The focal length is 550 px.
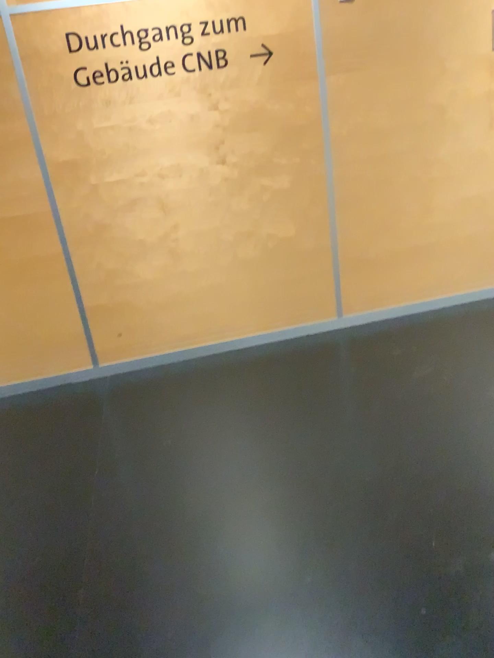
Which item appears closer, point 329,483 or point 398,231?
point 329,483

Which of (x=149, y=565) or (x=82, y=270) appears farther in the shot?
(x=82, y=270)

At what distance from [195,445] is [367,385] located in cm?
95

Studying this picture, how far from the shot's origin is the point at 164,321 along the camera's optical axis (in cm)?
348

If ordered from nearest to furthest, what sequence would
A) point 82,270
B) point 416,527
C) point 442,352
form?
point 416,527 → point 442,352 → point 82,270

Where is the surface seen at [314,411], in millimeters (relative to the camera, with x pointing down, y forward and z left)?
(440, 2689, -334)

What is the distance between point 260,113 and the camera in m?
3.17

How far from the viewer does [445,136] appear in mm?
3408

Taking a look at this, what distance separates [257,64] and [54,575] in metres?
2.71

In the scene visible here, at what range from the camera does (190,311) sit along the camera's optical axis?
349 cm

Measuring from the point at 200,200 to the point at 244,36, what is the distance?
3.03 ft

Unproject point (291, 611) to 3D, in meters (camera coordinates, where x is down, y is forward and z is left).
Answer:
(0.87, 1.64, -0.13)

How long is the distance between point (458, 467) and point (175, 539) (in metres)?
1.12

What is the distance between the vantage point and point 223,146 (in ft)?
10.5

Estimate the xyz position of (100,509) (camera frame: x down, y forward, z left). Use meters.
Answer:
(0.76, 2.22, 0.59)

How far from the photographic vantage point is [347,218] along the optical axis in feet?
11.4

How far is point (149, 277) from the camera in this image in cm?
338

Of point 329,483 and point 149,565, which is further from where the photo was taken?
point 329,483

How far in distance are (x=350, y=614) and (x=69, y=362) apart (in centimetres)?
240

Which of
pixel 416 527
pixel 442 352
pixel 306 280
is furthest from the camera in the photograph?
pixel 306 280

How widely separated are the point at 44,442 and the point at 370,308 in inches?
86.7

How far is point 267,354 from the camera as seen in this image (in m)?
3.41

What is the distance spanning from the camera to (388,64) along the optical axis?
3197 mm
